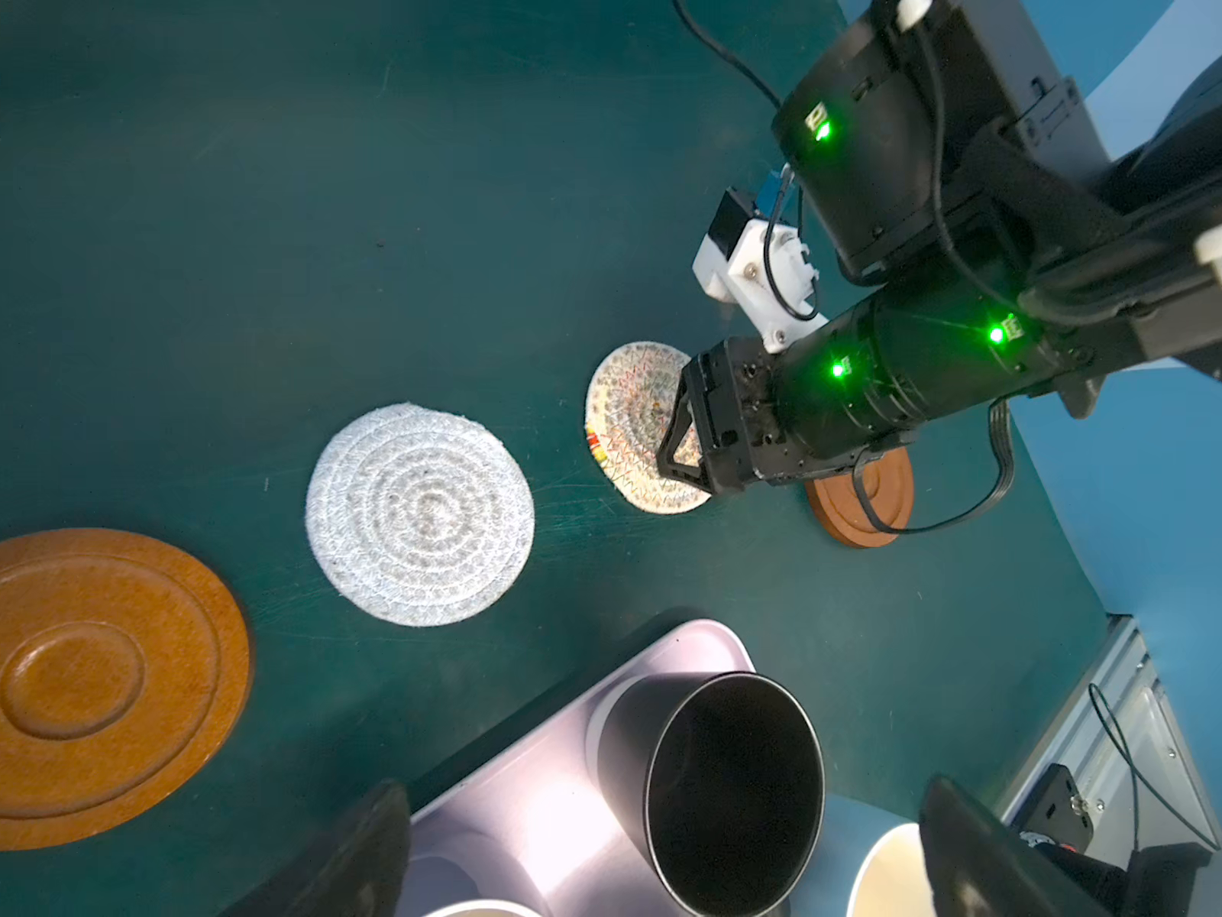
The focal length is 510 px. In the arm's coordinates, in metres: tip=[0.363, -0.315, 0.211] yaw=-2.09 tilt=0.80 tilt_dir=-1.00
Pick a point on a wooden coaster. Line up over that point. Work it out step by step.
Wooden coaster: at (95, 644)
Spot straight below the gripper: (492, 692)
Offset right in the image ≈ -0.153 m
Offset up in the image ≈ 0.026 m
Image right, in the arm's axes = (cos(yaw), sin(yaw)) = (cos(-2.09), sin(-2.09)) = (-0.496, -0.868)
Image up, in the arm's axes = (-sin(yaw), cos(yaw)) = (0.868, -0.496)
Move = offset right × image right + offset up × image up = -0.153 × (-0.496, -0.868) + 0.026 × (0.868, -0.496) = (0.098, 0.120) m
Goal = tip + move = (0.363, -0.315) + (0.098, 0.120) = (0.461, -0.195) m
Distance to move = √(0.098² + 0.120²) = 0.155 m
Already lined up (within 0.02 m)? 0.155 ≥ 0.02, so no
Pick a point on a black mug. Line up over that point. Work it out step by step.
Black mug: at (706, 750)
Spot straight below the gripper: (492, 692)
Offset right in the image ≈ 0.114 m
Offset up in the image ≈ -0.032 m
Image right, in the arm's axes = (cos(yaw), sin(yaw)) = (cos(-2.09), sin(-2.09)) = (-0.496, -0.868)
Image up, in the arm's axes = (-sin(yaw), cos(yaw)) = (0.868, -0.496)
Move = offset right × image right + offset up × image up = 0.114 × (-0.496, -0.868) + (-0.032) × (0.868, -0.496) = (-0.084, -0.083) m
Goal = tip + move = (0.363, -0.315) + (-0.084, -0.083) = (0.279, -0.398) m
Distance to move = √((-0.084)² + (-0.083)²) = 0.118 m
Already lined up (within 0.02 m)? 0.118 ≥ 0.02, so no
